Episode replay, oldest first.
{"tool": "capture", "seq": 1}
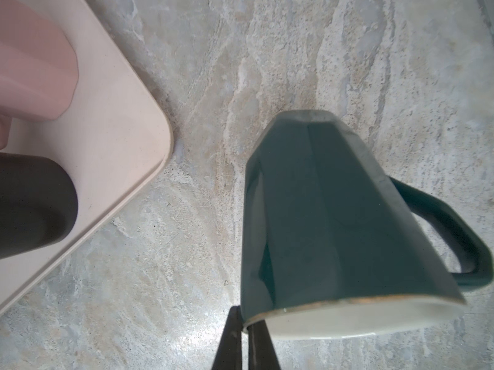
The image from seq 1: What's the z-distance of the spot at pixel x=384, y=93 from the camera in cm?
Depth: 17.4 centimetres.

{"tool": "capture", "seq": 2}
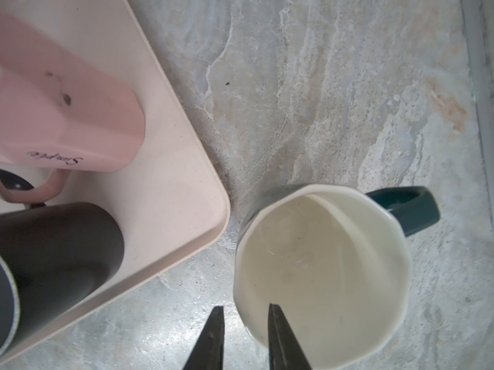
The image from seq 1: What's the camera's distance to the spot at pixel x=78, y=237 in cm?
The camera is 20.6 centimetres from the spot at pixel x=78, y=237.

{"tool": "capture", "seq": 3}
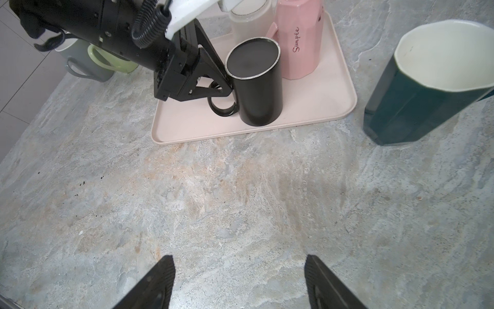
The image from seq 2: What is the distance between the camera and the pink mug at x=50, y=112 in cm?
Its depth is about 11.6 centimetres.

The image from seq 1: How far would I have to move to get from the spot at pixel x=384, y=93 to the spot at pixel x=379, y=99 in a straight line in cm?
About 0.6 centimetres apart.

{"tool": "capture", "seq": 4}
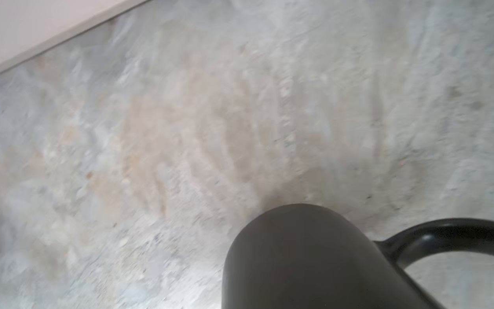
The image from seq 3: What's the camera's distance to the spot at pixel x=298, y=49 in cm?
29.0 centimetres from the camera.

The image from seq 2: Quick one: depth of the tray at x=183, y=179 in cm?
Roughly 21.0 centimetres from the viewpoint.

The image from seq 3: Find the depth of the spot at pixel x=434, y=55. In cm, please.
About 18.2 centimetres from the camera.

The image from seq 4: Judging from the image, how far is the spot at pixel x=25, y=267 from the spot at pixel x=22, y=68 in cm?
That's roughly 13.1 centimetres.

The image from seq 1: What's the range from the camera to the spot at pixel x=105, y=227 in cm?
The spot at pixel x=105, y=227 sits about 20.6 centimetres away.

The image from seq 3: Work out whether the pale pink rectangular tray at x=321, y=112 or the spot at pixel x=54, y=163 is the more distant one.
I think the spot at pixel x=54, y=163.

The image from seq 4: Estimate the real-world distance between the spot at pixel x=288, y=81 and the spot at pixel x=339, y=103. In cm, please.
Looks like 3.4 centimetres.

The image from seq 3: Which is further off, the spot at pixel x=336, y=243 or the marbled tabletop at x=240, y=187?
My answer is the marbled tabletop at x=240, y=187.

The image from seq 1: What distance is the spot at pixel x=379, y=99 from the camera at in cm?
Estimated at 17.4 centimetres.

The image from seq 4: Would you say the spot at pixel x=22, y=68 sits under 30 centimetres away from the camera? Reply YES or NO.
YES

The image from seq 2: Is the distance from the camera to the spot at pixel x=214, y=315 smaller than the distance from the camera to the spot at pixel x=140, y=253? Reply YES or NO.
YES

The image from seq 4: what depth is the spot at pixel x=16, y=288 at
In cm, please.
I'd estimate 17.2 centimetres.

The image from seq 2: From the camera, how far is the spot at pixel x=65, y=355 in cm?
It's 21.9 centimetres away.

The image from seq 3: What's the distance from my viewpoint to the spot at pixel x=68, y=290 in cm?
About 29.1 centimetres.

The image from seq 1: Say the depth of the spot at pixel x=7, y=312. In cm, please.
The camera is 22.0 centimetres from the spot at pixel x=7, y=312.

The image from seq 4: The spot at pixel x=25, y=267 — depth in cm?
That's 17.3 centimetres.

